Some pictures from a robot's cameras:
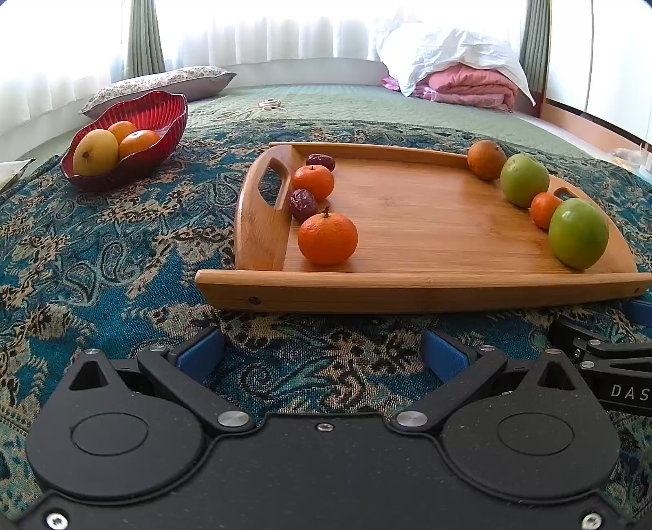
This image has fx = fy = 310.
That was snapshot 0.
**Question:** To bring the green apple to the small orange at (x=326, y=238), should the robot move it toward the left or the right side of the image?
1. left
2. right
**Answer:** 1

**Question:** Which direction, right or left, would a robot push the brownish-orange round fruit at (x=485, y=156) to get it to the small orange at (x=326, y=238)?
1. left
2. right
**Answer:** 1

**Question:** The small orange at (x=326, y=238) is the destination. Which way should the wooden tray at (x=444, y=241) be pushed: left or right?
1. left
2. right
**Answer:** 1

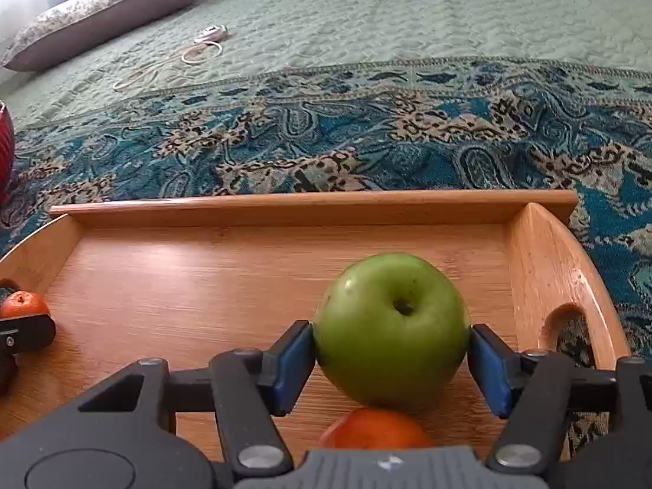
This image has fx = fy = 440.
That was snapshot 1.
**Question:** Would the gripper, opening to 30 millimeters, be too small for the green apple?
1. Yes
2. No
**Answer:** 1

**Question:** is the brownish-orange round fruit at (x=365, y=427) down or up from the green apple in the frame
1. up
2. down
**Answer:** 2

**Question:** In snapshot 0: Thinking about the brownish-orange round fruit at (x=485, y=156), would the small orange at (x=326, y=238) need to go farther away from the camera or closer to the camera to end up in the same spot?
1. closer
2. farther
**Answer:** 2

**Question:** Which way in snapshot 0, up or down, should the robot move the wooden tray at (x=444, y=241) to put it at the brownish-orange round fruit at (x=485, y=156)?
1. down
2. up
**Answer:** 2

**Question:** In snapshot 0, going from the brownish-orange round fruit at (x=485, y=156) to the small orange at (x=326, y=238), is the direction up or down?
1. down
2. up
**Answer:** 1

